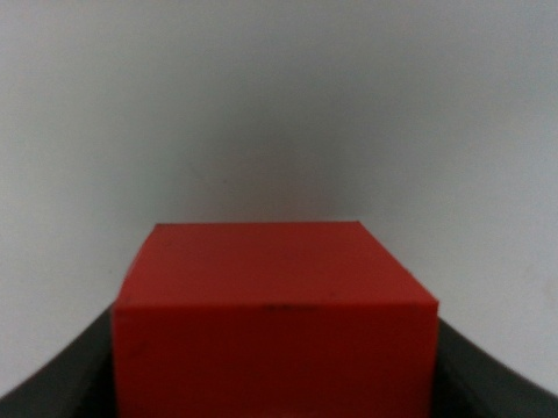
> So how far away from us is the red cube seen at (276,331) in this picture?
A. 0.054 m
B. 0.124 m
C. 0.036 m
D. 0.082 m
D. 0.082 m
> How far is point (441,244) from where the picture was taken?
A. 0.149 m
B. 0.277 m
A. 0.149 m
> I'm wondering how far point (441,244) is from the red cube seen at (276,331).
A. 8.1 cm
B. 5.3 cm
A. 8.1 cm
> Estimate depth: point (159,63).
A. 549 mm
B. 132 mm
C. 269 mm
B. 132 mm
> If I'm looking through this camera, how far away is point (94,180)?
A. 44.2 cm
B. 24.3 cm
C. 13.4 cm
C. 13.4 cm
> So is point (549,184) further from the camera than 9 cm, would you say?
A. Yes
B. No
A. Yes
